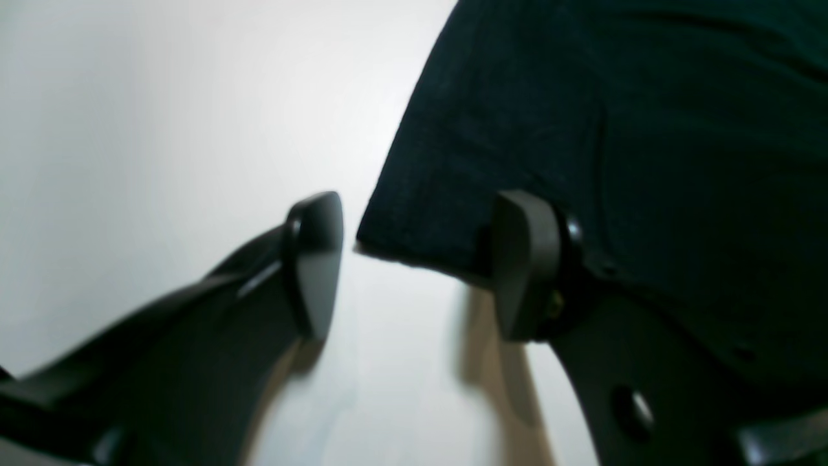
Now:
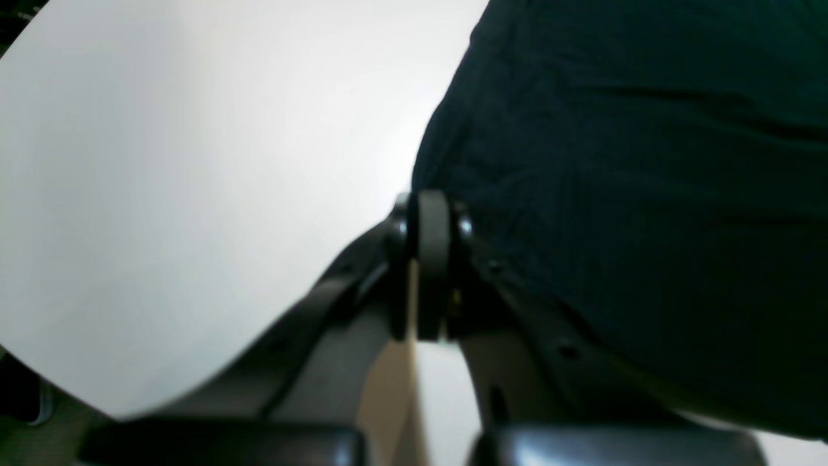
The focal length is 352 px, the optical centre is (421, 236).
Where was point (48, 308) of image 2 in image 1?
out of view
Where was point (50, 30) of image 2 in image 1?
out of view
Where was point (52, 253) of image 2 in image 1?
out of view
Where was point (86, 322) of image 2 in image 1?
out of view
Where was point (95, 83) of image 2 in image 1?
out of view
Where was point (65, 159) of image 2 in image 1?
out of view
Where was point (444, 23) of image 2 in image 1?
out of view
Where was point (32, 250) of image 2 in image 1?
out of view
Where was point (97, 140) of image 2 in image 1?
out of view
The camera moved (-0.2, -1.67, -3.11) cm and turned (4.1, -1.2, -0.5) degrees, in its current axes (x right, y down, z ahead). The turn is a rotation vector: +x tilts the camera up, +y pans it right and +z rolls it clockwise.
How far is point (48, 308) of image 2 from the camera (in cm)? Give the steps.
Match in image 1: out of view, so can't triangulate
Estimated depth: about 13.5 cm
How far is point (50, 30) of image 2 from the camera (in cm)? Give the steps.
Match in image 1: out of view, so can't triangulate
Estimated depth: about 18.8 cm
